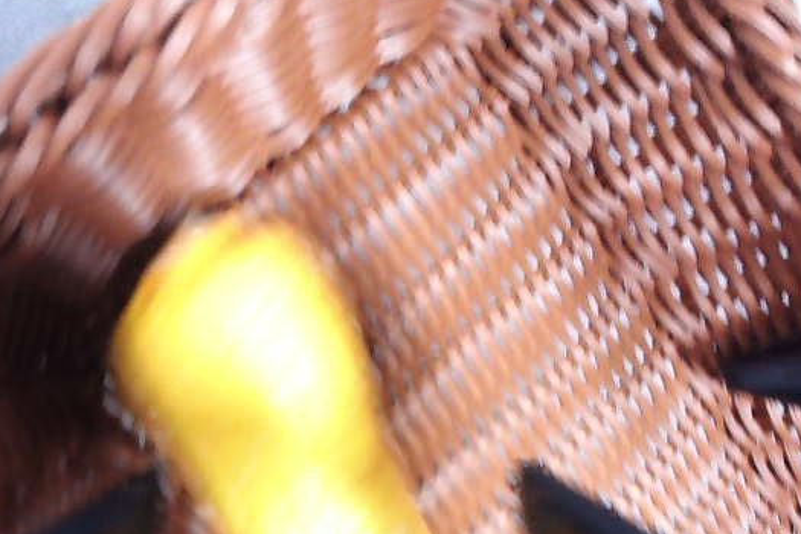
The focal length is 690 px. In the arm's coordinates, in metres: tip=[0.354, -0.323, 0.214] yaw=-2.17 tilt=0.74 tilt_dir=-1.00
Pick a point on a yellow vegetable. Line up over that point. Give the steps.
Yellow vegetable: pixel (283, 482)
Spot straight below the gripper: (247, 517)
Offset right in the image ≈ 0.009 m
Offset up in the image ≈ 0.010 m
Image right, in the arm's axes = (cos(yaw), sin(yaw)) = (cos(-2.17), sin(-2.17)) = (-0.564, -0.826)
Image up, in the arm's axes = (-sin(yaw), cos(yaw)) = (0.826, -0.564)
Move = offset right × image right + offset up × image up = 0.009 × (-0.564, -0.826) + 0.010 × (0.826, -0.564) = (0.003, -0.013) m
Goal = tip + move = (0.354, -0.323) + (0.003, -0.013) = (0.357, -0.336) m
Length of the move = √(0.003² + (-0.013)²) = 0.013 m
Lined up already (within 0.02 m)? 0.013 < 0.02, so yes
